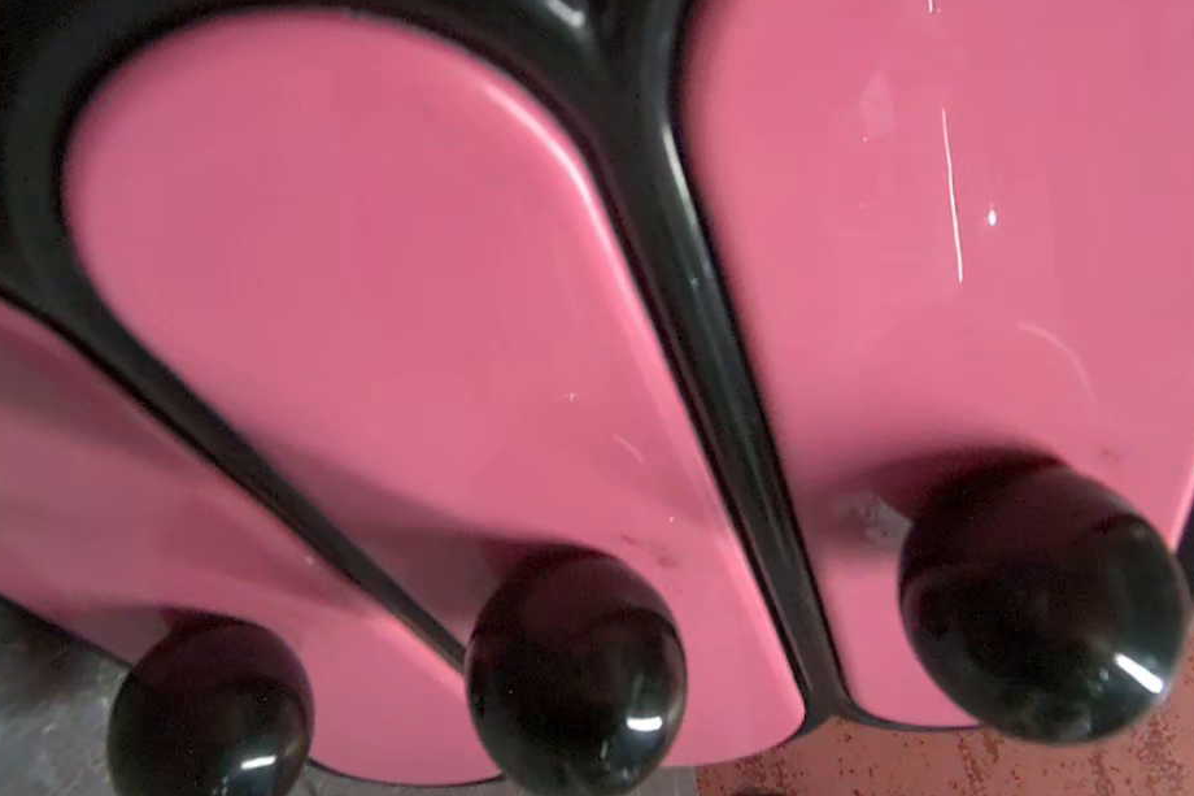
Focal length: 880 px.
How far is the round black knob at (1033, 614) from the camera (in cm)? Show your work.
Real span ≈ 2.9 cm
Edges: (951, 697), (1136, 512)
Span in the image = √((1136 − 951)² + (697 − 512)²) = 262 px
Depth = focal length × real span / span in the image = 880 × 2.9 / 262 = 9.7 cm
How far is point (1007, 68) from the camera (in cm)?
6.6
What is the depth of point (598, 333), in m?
0.09
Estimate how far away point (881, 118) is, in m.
0.07
